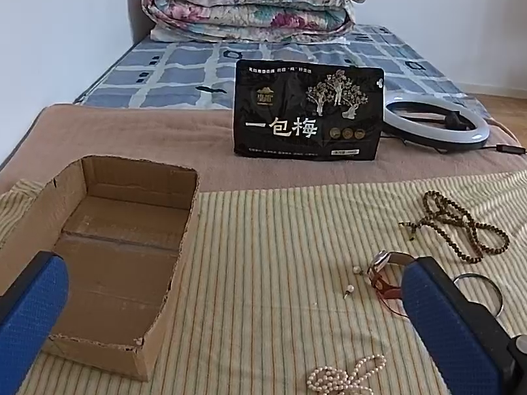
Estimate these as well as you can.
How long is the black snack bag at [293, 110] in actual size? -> about 236 mm
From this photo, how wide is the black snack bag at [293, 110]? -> about 148 mm
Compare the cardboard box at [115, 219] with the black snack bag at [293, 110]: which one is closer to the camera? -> the cardboard box
